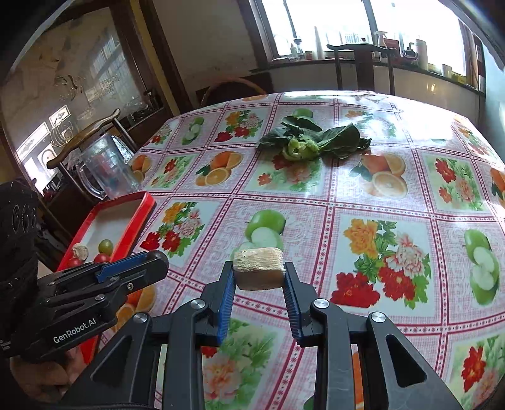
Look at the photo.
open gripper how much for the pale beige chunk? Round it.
3 centimetres
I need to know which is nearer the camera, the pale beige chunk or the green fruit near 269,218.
The pale beige chunk
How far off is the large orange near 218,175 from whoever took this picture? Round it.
30 centimetres
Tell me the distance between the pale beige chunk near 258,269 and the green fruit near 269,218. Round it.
11 centimetres
